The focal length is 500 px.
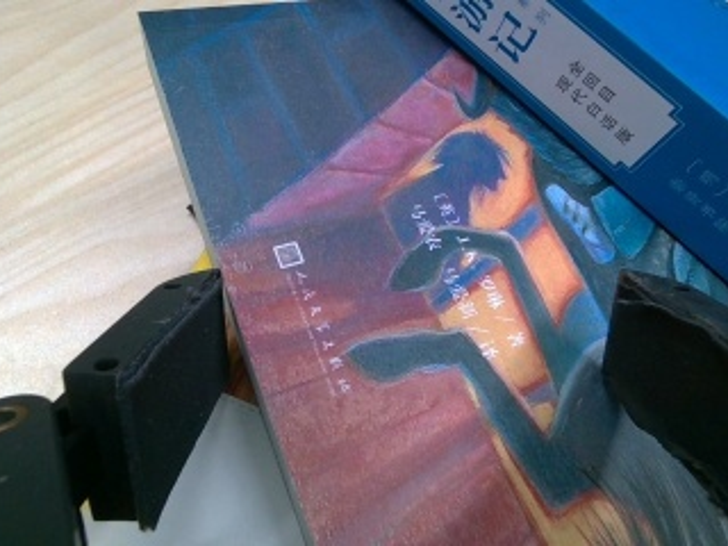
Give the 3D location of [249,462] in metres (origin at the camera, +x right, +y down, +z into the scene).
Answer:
(-0.034, 0.056, 0.145)

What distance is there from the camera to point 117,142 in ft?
0.61

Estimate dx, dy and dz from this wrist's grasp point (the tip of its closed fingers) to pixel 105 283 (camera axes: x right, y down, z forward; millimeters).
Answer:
(-96, -4, 49)

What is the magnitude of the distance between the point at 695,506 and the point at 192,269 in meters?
0.15

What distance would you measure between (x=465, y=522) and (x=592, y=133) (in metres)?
0.08

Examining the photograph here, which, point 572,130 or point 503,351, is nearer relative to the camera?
point 503,351

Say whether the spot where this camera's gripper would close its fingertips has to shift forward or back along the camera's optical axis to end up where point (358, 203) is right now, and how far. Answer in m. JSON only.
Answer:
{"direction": "back", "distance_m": 0.019}

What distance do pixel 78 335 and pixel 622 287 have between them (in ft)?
0.49

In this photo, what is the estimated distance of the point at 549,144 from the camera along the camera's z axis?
0.370 feet

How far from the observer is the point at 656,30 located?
107mm

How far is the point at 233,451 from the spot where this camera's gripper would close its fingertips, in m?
0.07

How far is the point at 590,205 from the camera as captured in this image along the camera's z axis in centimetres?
10.4

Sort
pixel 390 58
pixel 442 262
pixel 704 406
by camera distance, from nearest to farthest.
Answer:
pixel 704 406 < pixel 442 262 < pixel 390 58

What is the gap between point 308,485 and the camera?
2.86 inches

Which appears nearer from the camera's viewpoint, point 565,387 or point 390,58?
point 565,387

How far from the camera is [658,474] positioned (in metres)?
0.08

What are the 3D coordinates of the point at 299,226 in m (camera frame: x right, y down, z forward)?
(-0.012, -0.008, 0.090)

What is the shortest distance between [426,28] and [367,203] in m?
0.06

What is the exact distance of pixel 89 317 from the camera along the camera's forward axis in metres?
0.16

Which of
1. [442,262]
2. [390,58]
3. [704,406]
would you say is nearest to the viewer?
[704,406]

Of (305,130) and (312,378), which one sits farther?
(305,130)

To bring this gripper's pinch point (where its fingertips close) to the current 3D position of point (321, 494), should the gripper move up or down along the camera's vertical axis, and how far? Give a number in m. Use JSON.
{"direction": "down", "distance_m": 0.025}

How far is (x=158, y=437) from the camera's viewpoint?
6.8 cm

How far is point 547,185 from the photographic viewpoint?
0.10 metres

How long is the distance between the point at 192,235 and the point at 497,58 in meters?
0.12

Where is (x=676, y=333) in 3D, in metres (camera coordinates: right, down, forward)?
(0.047, 0.009, 0.073)

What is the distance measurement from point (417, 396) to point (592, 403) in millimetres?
31
